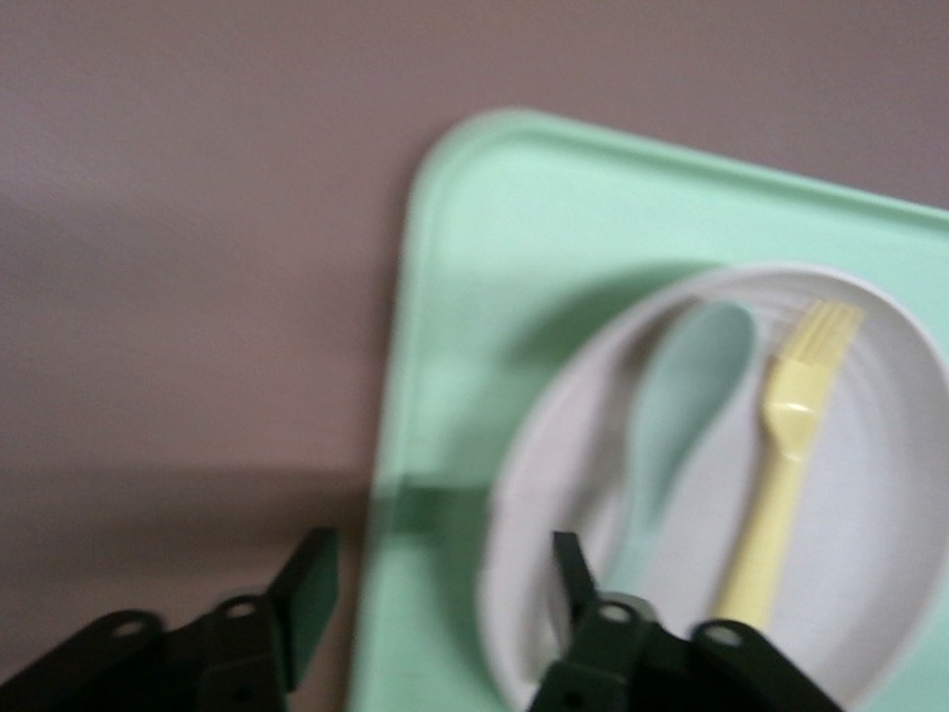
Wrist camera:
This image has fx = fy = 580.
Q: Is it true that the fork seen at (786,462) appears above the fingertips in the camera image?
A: yes
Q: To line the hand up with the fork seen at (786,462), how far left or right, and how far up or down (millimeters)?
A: right: 123 mm, up: 22 mm
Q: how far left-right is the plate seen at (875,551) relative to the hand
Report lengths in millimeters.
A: right: 170 mm
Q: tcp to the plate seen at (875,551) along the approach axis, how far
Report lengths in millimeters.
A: around 65 mm
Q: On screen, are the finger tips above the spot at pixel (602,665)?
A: yes
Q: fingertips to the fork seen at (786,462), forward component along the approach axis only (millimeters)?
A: around 48 mm
